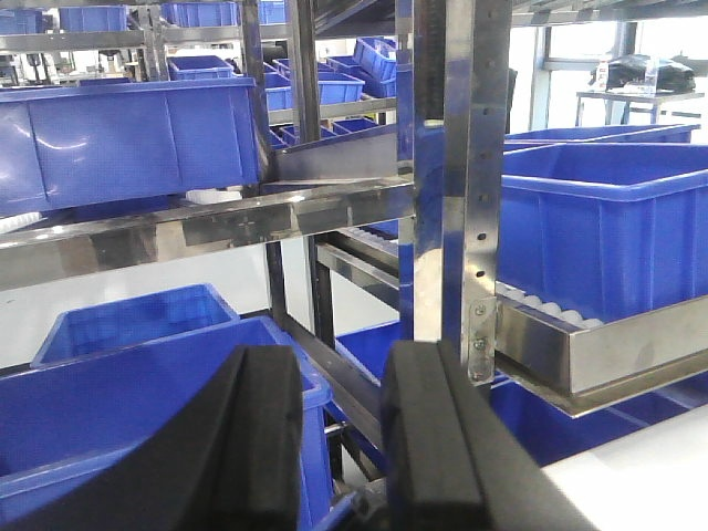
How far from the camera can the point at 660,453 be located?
0.655 meters

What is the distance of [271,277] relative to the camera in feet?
4.096

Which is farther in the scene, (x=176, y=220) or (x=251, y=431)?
(x=176, y=220)

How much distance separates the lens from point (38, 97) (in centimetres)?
74.6

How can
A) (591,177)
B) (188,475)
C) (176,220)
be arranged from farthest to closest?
(591,177) → (176,220) → (188,475)

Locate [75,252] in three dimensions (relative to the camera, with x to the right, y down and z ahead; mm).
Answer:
(-221, 9, 462)

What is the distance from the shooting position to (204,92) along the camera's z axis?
2.760 ft

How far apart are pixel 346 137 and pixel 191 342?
40.0 cm

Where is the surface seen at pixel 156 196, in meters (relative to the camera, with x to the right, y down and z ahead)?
(-0.288, -0.072, 0.862)

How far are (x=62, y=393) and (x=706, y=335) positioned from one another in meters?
0.862

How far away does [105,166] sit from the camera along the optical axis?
80.7 cm

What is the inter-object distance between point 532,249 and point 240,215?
0.423 metres

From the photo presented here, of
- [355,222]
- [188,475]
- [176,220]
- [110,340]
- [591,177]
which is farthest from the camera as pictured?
[110,340]

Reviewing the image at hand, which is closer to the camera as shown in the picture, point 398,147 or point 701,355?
point 398,147

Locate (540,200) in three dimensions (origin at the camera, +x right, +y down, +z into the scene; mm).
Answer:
(255, -53, 699)

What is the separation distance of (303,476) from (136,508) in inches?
23.69

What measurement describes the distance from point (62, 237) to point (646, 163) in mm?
891

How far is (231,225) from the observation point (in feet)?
1.652

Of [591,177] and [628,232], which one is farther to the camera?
[591,177]

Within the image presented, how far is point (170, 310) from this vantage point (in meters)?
1.228

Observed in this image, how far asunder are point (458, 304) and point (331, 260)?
0.512 metres

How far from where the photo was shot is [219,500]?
0.075 m

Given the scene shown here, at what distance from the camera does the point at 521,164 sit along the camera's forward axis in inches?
41.54
